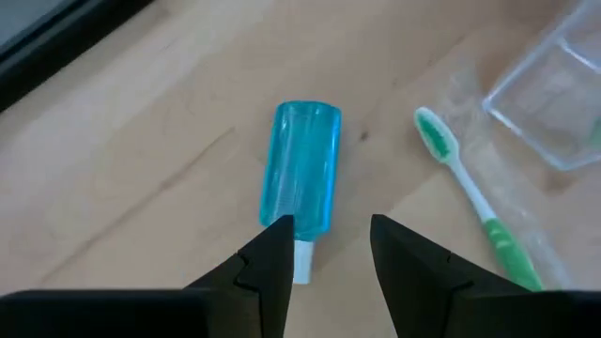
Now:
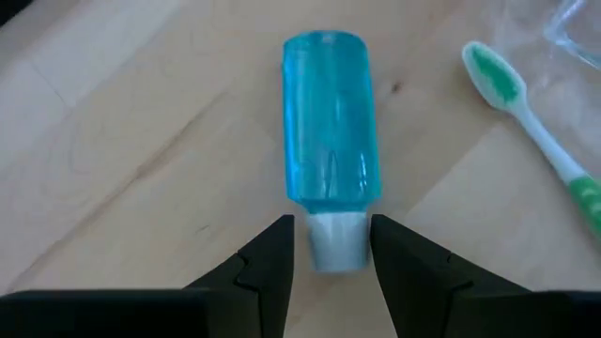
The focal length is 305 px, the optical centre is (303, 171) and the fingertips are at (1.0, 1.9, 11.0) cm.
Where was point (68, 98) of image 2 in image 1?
[113, 123]
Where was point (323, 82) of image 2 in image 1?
[302, 141]
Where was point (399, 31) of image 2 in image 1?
[370, 91]
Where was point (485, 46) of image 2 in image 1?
[430, 112]
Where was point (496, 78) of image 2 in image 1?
[434, 138]
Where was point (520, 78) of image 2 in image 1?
[455, 139]
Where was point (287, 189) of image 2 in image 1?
[262, 215]
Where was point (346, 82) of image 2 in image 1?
[318, 143]
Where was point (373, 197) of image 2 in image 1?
[321, 231]
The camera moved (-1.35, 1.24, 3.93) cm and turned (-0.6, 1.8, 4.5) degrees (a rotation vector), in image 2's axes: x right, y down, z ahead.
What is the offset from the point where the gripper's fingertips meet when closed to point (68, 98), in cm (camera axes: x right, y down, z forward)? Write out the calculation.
Match in image 1: (113, 123)
Lens distortion: small
Without the rotation = (113, 123) rotated by (0.6, -1.8, -4.5) degrees = (96, 134)
Disparity in y = 134 - 98 = 36 px
Pixels from centre = 134 - 171 = -37 px
Depth = (focal length × move down - pixels from centre × move ahead) / disparity = (305 × 1.24 - (-37) × 3.93) / 36 = (378.2 - (-145.41)) / 36 = 523.61 / 36 = 14.5 cm
Right of the camera ≈ -11.3 cm
Down from the camera ≈ -3.6 cm
Offset = (right, down, depth) - fingertips = (-11.3, -3.6, 14.5) - (1.0, 1.9, 11.0) = (-12.3, -5.5, 3.5) cm
Between the fingers? no
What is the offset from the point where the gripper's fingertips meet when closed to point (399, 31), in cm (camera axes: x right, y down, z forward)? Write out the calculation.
Match in image 1: (370, 91)
Lens distortion: small
Without the rotation = (370, 91) rotated by (0.6, -1.8, -4.5) degrees = (354, 83)
Disparity in y = 83 - 31 = 52 px
Pixels from centre = 83 - 171 = -88 px
Depth = (focal length × move down - pixels from centre × move ahead) / disparity = (305 × 1.24 - (-88) × 3.93) / 52 = (378.2 - (-345.84)) / 52 = 724.04 / 52 = 13.9 cm
Right of the camera = (x - centre x) × depth / focal length = (399 - 303) × 13.9 / 305 = 4.4 cm
Down from the camera = (y - centre y) × depth / focal length = (31 - 171) × 13.9 / 305 = -6.4 cm
Offset = (right, down, depth) - fingertips = (4.4, -6.4, 13.9) - (1.0, 1.9, 11.0) = (3.4, -8.3, 2.9) cm
Between the fingers? no
